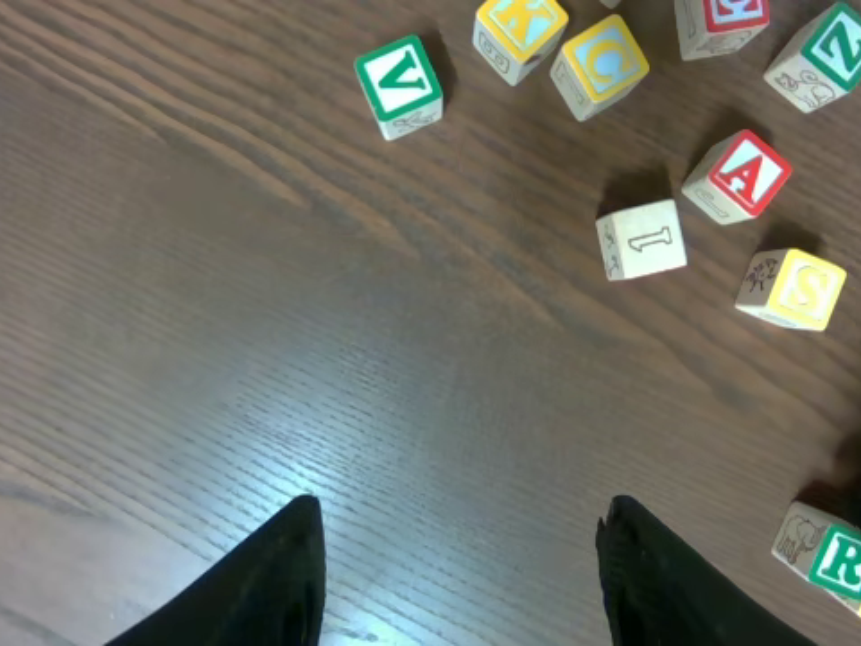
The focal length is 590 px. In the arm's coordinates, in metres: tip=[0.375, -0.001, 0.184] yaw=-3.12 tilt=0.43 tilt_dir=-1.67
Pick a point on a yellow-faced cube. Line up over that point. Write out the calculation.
Yellow-faced cube: at (790, 288)
Spot straight below the gripper: (433, 382)
Error right in the picture ~ 0.158 m
Error up in the picture ~ 0.048 m
Picture right, in the arm's axes = (cos(yaw), sin(yaw)) = (cos(-3.12), sin(-3.12)) = (-1.000, -0.022)
Picture up, in the arm's axes = (-sin(yaw), cos(yaw)) = (0.022, -1.000)
Move = error right * picture right + error up * picture up = 0.158 * (-1.000, -0.022) + 0.048 * (0.022, -1.000) = (-0.157, -0.051) m
New position = tip + move = (0.375, -0.001) + (-0.157, -0.051) = (0.218, -0.052) m
Length of the move = sqrt((-0.157)**2 + (-0.051)**2) = 0.165 m
Lined up already (within 0.02 m)? 0.165 >= 0.02, so no
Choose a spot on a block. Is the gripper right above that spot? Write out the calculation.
Block: at (600, 70)
Spot straight below the gripper: (433, 382)
Error right in the picture ~ 0.069 m
Error up in the picture ~ 0.141 m
Picture right, in the arm's axes = (cos(yaw), sin(yaw)) = (cos(-3.12), sin(-3.12)) = (-1.000, -0.022)
Picture up, in the arm's axes = (-sin(yaw), cos(yaw)) = (0.022, -1.000)
Move = error right * picture right + error up * picture up = 0.069 * (-1.000, -0.022) + 0.141 * (0.022, -1.000) = (-0.066, -0.143) m
New position = tip + move = (0.375, -0.001) + (-0.066, -0.143) = (0.309, -0.144) m
Length of the move = sqrt((-0.066)**2 + (-0.143)**2) = 0.157 m
Lined up (within 0.02 m)? 0.157 >= 0.02, so no
